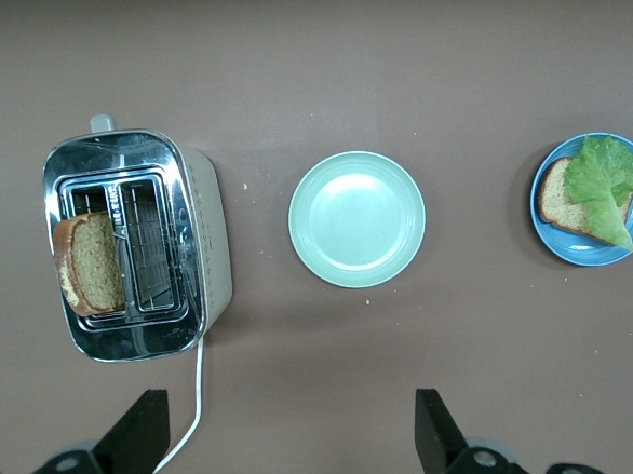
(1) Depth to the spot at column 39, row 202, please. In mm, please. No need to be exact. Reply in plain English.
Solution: The spot at column 39, row 202 sits about 617 millimeters away.
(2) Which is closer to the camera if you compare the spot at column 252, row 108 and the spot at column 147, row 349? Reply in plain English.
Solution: The spot at column 147, row 349 is closest.
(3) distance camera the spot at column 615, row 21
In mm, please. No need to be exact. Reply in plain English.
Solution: I'd estimate 616 millimeters.
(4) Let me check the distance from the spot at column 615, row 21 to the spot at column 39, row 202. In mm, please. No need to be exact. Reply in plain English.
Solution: Looks like 895 millimeters.
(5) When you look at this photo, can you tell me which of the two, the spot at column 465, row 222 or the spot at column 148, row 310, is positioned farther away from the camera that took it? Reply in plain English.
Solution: the spot at column 465, row 222
